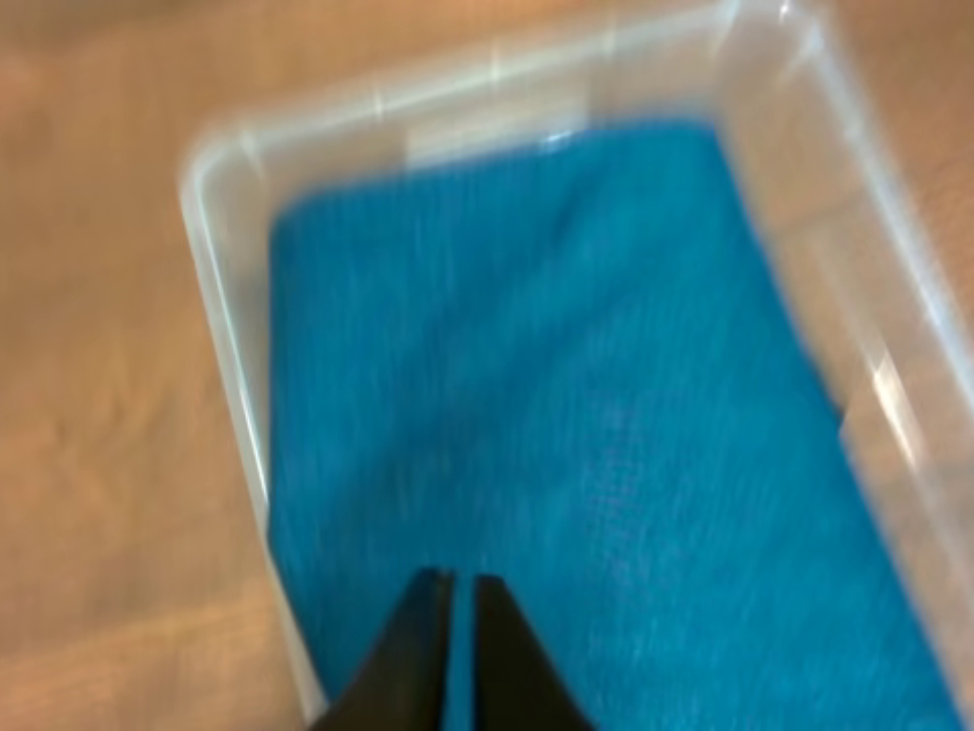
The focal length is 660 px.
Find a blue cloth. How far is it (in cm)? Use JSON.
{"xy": [557, 417], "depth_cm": 25.6}
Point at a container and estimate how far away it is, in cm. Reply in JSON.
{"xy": [735, 61], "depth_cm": 42.4}
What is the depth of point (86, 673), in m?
0.358
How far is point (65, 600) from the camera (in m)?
0.366
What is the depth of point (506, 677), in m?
0.063
